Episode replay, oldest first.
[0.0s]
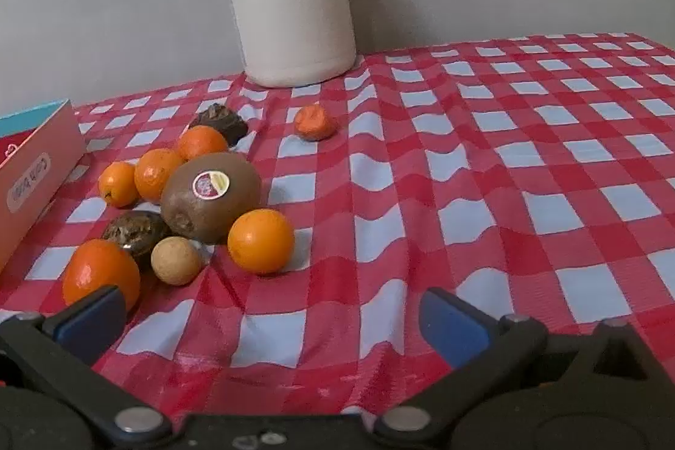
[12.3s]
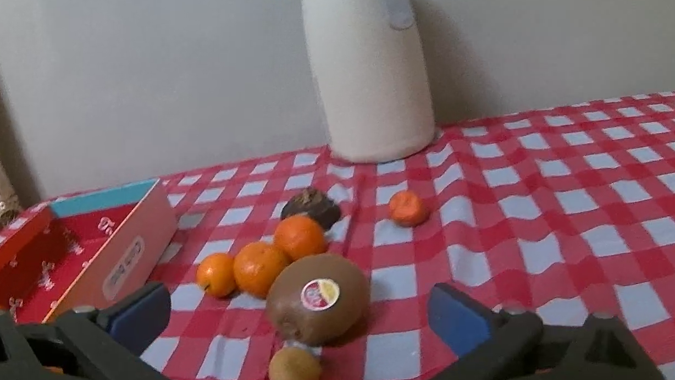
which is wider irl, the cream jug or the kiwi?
The cream jug
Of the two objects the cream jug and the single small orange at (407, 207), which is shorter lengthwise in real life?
The single small orange
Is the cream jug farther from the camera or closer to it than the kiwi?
Farther
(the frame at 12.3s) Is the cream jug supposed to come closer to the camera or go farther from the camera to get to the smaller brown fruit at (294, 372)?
Closer
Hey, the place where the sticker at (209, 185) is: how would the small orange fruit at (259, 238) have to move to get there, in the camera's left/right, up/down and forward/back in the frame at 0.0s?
Left: 2.7 cm / up: 2.4 cm / forward: 2.6 cm
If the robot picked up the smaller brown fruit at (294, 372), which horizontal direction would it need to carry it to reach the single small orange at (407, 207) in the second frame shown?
Right
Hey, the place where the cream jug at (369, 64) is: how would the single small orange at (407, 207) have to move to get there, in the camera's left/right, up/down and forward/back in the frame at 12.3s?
Left: 1.3 cm / up: 13.5 cm / forward: 8.3 cm
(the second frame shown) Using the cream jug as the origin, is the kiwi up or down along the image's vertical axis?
Down
